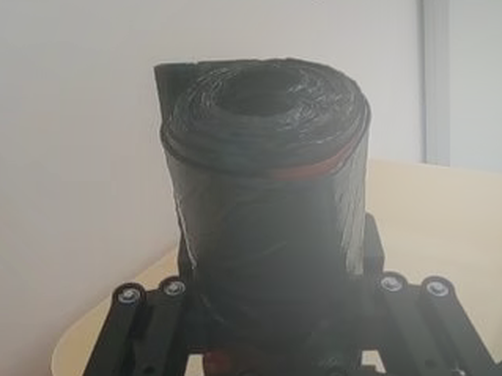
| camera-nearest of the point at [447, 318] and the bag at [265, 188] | The bag at [265, 188] |
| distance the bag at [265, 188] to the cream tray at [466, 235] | 42.5 centimetres |
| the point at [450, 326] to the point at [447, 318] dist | 0.2 centimetres |
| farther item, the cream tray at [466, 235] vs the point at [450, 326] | The cream tray at [466, 235] |
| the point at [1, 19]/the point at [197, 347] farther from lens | The point at [1, 19] |
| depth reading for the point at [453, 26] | 87.0 centimetres |
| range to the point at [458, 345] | 13.5 centimetres |
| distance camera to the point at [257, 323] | 14.4 centimetres |
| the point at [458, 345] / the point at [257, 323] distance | 4.4 centimetres |
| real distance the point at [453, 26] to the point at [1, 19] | 70.6 centimetres |
